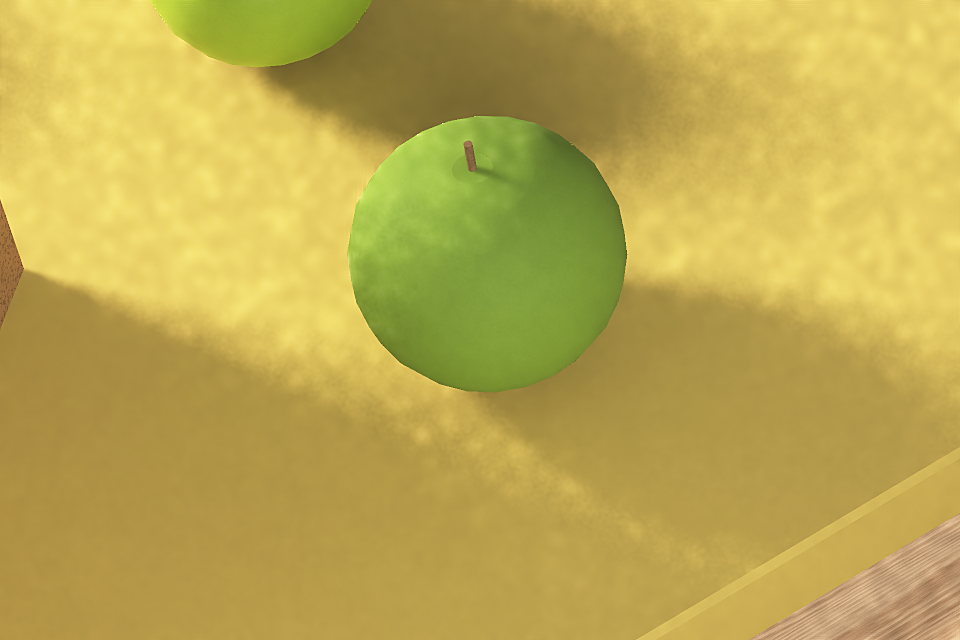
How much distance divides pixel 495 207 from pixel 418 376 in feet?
0.256

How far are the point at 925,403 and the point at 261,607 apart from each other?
19.7 cm

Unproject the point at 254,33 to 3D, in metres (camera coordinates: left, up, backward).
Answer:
(0.069, 0.088, -1.034)

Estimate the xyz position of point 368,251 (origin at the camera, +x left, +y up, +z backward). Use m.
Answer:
(0.031, 0.019, -0.945)

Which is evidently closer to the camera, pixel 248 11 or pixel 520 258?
pixel 520 258

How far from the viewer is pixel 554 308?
3.065 ft

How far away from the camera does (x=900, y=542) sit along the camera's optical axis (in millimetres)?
961

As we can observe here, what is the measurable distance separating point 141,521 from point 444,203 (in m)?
0.130

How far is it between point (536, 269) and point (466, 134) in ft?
0.155

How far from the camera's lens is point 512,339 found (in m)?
0.935

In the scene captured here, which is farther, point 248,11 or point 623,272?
point 248,11

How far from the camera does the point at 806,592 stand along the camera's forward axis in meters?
0.950

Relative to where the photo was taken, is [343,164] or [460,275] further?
[343,164]

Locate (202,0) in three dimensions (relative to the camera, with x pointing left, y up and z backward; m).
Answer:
(0.085, 0.098, -1.030)

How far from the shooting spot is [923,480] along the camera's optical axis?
37.22 inches

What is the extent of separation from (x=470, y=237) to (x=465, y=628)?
0.354 ft

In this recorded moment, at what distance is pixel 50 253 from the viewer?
3.395 feet

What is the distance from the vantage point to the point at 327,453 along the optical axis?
3.193ft

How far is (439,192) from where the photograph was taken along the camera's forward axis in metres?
0.935

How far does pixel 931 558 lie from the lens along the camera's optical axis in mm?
1959

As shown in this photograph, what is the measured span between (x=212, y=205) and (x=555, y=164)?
0.142 meters
